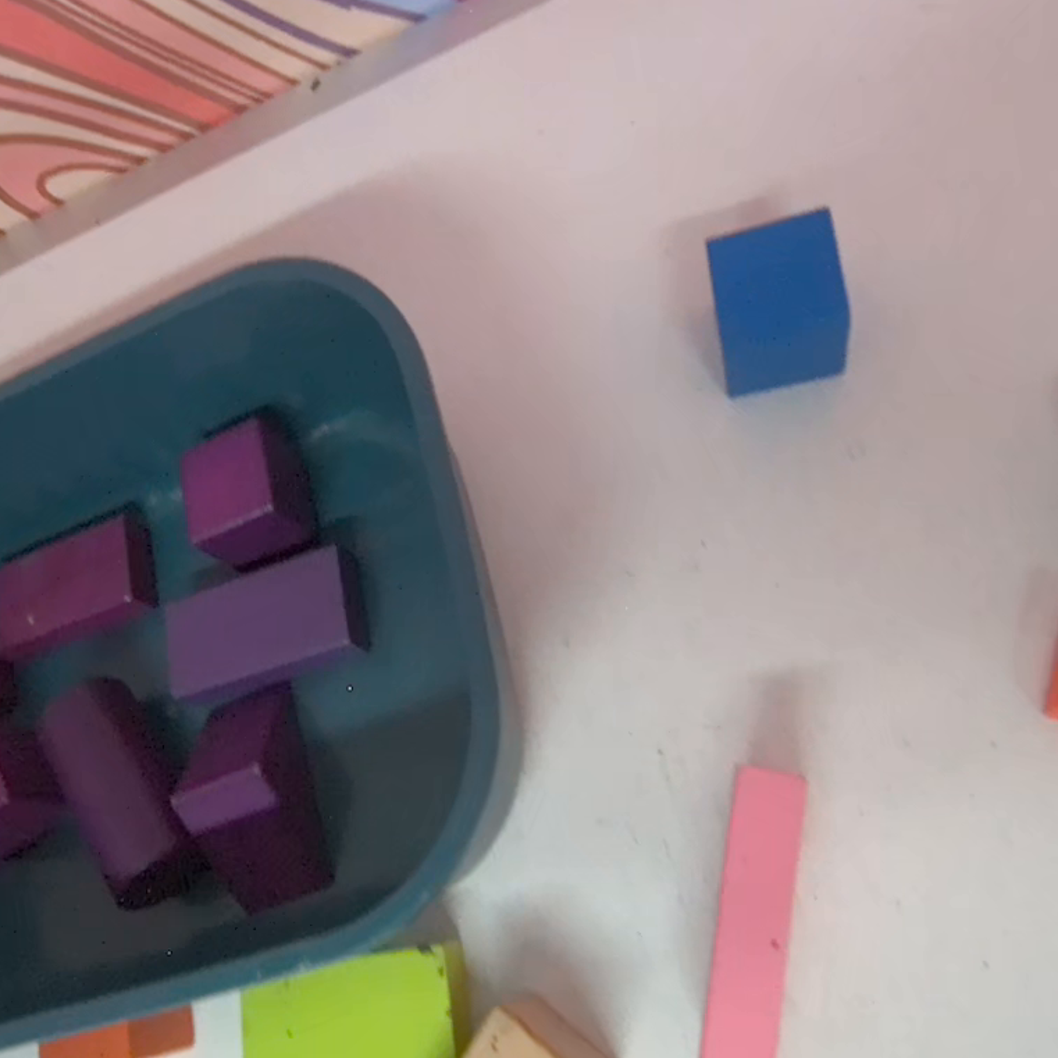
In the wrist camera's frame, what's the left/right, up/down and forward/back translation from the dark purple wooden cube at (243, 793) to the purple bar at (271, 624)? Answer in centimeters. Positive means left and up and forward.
-0.4, 4.2, 2.2
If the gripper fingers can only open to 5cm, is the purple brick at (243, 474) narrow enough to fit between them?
yes
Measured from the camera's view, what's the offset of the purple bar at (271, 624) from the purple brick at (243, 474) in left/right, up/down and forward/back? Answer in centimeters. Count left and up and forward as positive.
-0.7, -4.1, 0.4
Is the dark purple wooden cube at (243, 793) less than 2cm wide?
no
